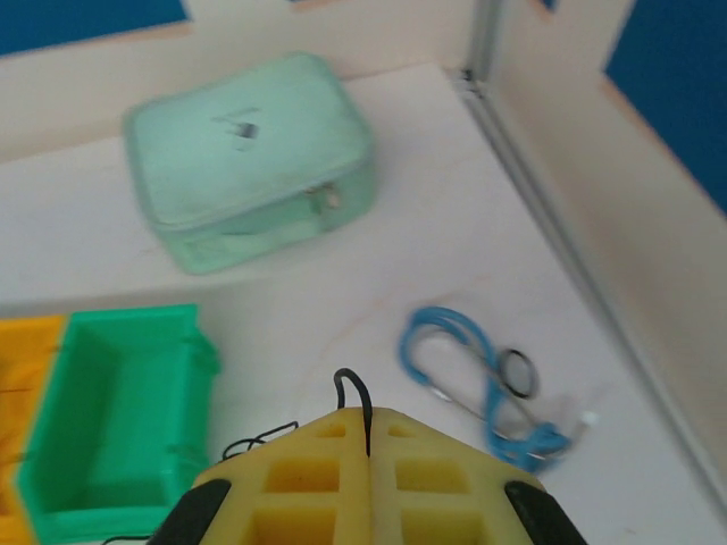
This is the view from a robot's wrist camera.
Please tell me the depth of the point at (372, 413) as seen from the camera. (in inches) 3.5 inches
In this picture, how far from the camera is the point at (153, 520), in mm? 341 millimeters
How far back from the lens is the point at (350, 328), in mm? 459 millimeters
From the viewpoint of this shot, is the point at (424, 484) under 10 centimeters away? Yep
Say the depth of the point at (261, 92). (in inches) 20.8 inches
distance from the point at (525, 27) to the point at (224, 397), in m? 0.576 meters
